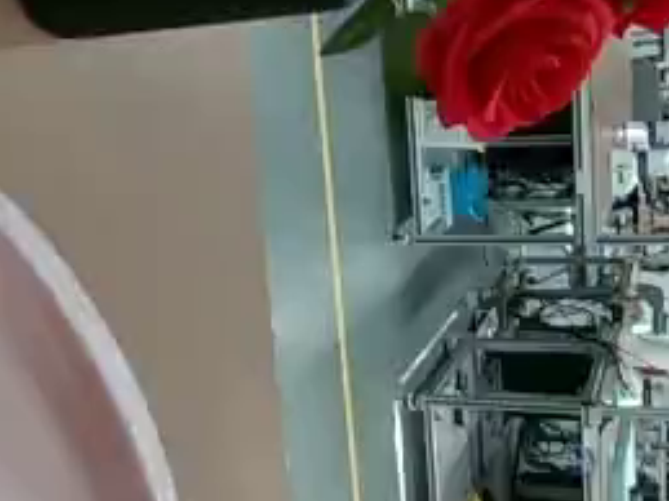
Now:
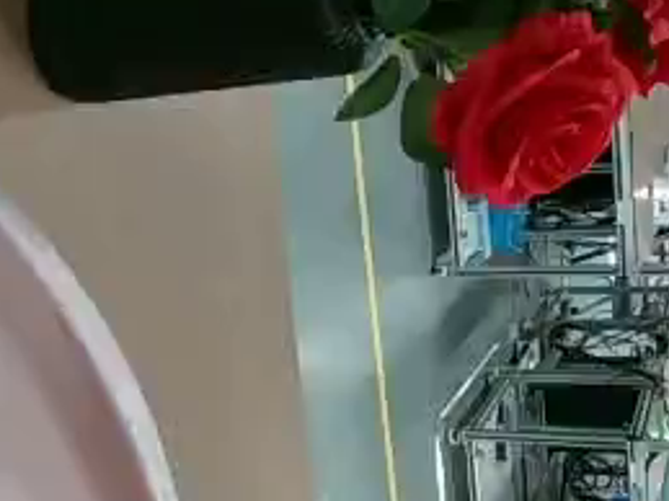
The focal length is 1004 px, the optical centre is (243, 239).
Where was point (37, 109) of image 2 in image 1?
[19, 43]
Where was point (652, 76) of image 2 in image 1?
[629, 15]
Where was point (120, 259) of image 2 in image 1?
[99, 197]
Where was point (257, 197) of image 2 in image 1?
[232, 144]
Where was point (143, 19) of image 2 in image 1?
out of view
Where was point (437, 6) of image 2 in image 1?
out of view
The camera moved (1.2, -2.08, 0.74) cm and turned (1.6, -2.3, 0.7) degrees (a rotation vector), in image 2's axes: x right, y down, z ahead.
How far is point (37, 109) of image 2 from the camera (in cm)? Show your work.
Match in image 1: (19, 43)
Lens distortion: small
Corrected for the turn = (19, 43) rotated by (-1.6, 2.3, -0.7) degrees = (60, 76)
Disparity in y = 76 - 109 = -33 px
Pixels from centre = 76 - 239 = -163 px
Depth = (focal length · move down - pixels from centre · move ahead) / disparity = (1004 · (-2.08) - (-163) · 0.74) / (-33) = (-2088.32 - (-120.62)) / (-33) = -1967.7 / (-33) = 59.6 cm
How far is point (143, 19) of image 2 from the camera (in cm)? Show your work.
Match in image 1: out of view, so can't triangulate
Estimated depth ≈ 55.1 cm
